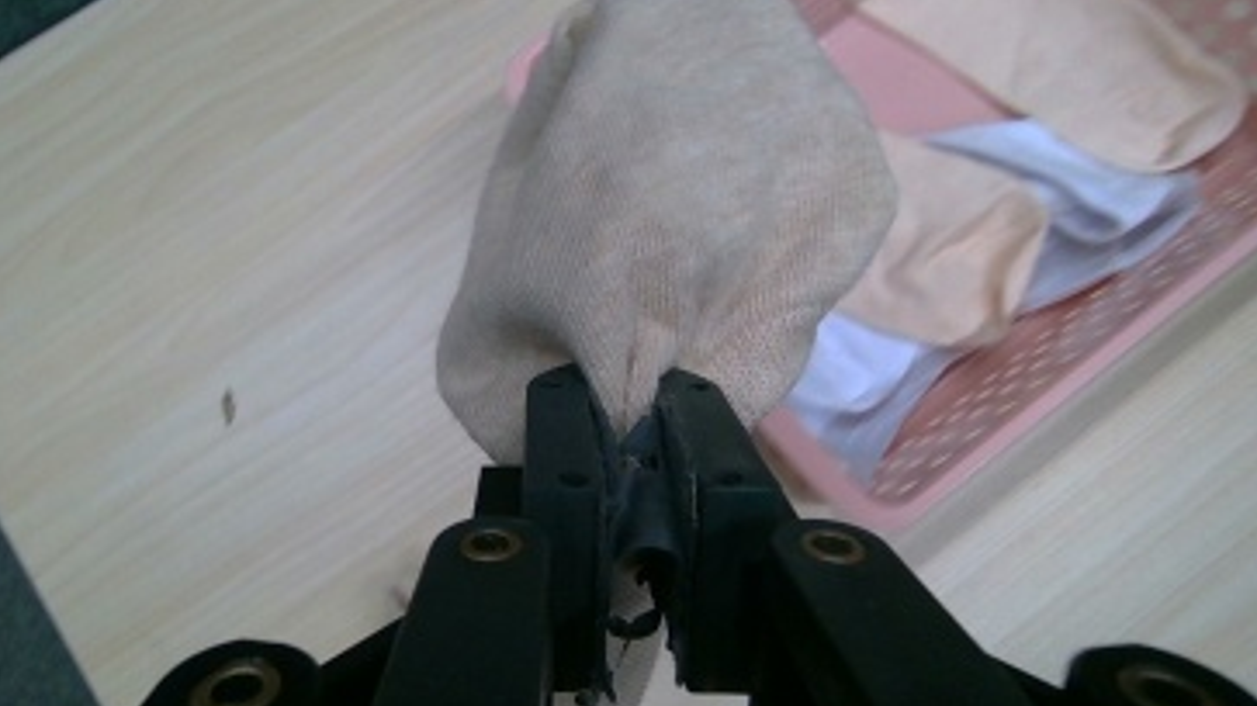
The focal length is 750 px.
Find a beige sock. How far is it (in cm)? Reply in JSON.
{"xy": [690, 205], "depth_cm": 9.4}
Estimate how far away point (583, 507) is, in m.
0.077
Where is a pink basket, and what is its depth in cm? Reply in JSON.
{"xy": [1019, 382], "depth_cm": 27.4}
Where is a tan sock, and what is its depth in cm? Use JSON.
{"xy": [943, 282], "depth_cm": 31.2}
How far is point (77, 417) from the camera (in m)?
0.341
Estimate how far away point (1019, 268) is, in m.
0.307
